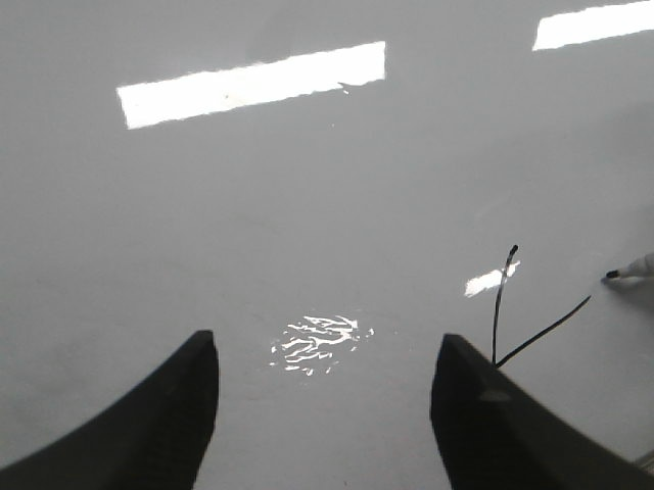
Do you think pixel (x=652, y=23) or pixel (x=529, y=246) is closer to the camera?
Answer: pixel (x=529, y=246)
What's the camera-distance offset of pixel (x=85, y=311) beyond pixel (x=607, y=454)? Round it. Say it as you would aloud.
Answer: sixteen centimetres
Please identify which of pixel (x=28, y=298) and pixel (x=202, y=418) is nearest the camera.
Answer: pixel (x=202, y=418)
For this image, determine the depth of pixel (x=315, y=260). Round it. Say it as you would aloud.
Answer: twenty-six centimetres
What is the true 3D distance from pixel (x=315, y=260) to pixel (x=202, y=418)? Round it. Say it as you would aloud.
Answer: seventeen centimetres
